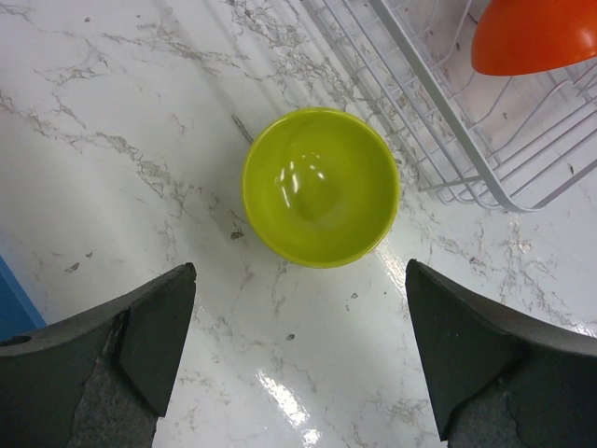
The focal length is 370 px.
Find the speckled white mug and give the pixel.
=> I can't spot any speckled white mug.
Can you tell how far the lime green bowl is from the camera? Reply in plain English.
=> The camera sees the lime green bowl at a depth of 0.296 m.
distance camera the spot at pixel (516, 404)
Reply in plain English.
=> The distance from the camera to the spot at pixel (516, 404) comes out to 0.072 m.
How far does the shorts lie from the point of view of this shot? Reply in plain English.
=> No shorts in view, so I can't say.
